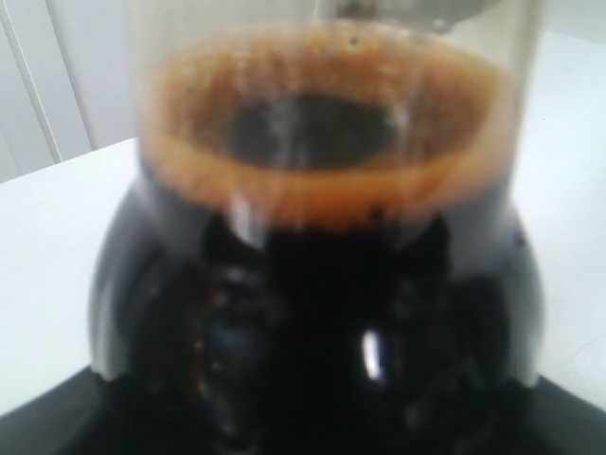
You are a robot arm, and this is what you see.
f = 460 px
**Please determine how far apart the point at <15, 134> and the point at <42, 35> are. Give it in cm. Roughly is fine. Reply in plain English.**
~16 cm

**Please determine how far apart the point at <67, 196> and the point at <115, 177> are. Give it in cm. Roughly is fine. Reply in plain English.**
~4 cm

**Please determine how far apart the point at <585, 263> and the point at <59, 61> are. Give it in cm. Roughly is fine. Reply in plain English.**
~77 cm

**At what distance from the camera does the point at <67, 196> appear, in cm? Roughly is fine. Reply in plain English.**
Close to 36 cm.

